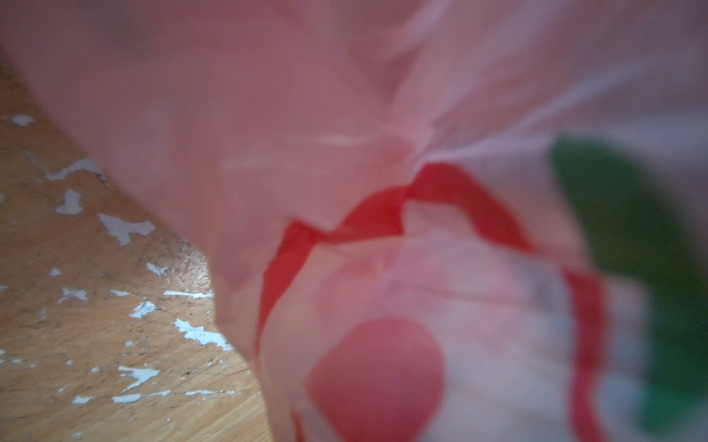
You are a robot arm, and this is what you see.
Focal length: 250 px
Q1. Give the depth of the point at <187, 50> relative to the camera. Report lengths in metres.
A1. 0.09 metres

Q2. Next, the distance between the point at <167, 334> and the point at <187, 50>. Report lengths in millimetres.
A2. 119 millimetres

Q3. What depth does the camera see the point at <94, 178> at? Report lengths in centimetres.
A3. 9 centimetres

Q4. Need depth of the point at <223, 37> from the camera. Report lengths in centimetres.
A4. 9 centimetres

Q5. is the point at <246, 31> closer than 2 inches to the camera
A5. no

